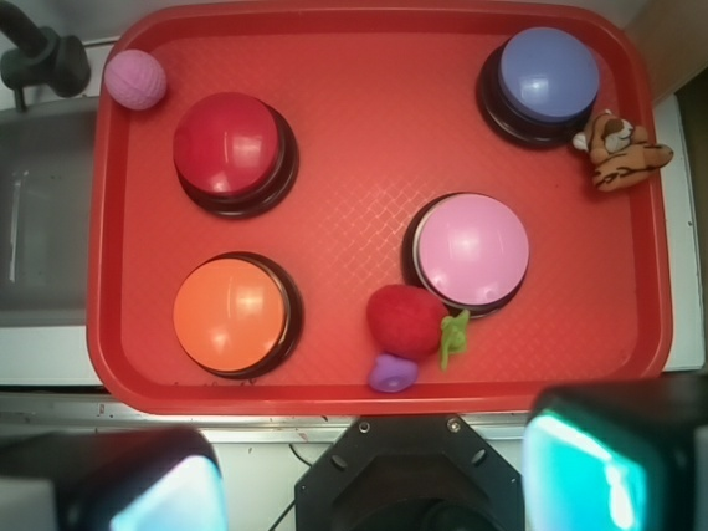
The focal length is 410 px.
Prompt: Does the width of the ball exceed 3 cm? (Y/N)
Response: Y.

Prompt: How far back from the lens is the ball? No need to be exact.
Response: Approx. 26 cm.

